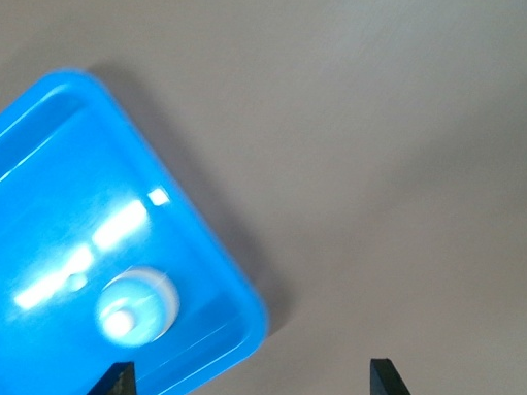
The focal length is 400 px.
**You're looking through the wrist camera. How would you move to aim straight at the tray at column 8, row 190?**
left: 21.6 centimeters, up: 6.7 centimeters

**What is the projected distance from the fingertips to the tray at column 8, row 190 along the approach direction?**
18.2 centimeters

